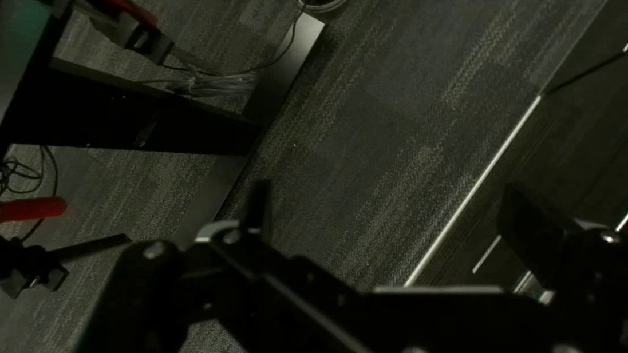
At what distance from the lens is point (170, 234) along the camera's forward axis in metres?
1.18

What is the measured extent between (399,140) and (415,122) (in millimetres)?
58

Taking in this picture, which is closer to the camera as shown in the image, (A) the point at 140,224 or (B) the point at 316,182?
(B) the point at 316,182

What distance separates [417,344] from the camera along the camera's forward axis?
6.9 centimetres

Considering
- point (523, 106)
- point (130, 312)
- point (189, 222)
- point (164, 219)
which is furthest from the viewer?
point (164, 219)

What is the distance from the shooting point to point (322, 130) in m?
1.07

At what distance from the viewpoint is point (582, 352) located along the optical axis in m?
0.07

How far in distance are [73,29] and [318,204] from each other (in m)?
0.88

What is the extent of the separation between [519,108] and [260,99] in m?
0.61

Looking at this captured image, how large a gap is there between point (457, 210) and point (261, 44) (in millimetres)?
653

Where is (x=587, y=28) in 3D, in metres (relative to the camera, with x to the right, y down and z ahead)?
(0.614, -0.332, 0.945)

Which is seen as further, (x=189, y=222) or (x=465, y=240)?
(x=189, y=222)

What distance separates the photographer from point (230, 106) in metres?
1.07

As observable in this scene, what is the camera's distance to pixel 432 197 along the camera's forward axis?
3.368 feet

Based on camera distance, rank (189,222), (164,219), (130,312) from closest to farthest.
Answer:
(130,312) < (189,222) < (164,219)

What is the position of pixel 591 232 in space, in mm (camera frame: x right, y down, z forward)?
(78, 16, 119)

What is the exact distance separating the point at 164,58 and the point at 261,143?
765 millimetres

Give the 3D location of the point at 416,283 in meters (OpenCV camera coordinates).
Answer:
(0.252, 0.264, 1.037)

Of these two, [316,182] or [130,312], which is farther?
[316,182]

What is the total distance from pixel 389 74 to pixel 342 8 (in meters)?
0.21

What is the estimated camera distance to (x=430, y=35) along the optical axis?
101.4 centimetres

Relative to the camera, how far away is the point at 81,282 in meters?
1.26

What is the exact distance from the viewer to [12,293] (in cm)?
35.7
